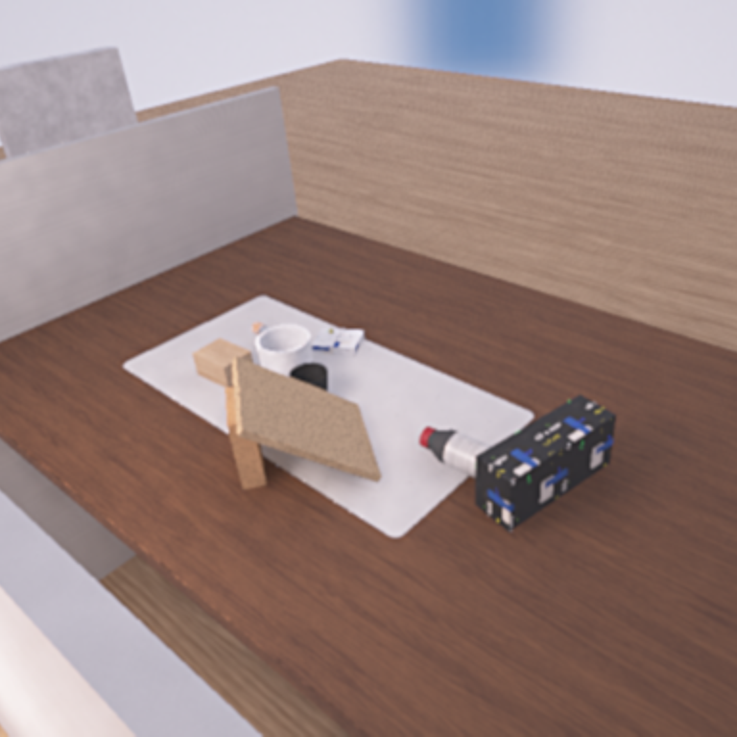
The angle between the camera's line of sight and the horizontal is 34 degrees.
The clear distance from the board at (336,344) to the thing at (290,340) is 0.033 m.
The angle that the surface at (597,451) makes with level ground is 90 degrees.
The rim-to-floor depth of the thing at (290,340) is 0.067 m.
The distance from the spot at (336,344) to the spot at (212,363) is 0.204 m.
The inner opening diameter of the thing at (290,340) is 0.076 m.
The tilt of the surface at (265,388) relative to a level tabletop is 37 degrees.
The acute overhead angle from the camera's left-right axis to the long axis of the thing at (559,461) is 35 degrees.
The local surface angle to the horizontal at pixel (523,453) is 0 degrees.
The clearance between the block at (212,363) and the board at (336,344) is 0.101 m.
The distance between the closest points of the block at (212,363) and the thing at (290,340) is 0.019 m.
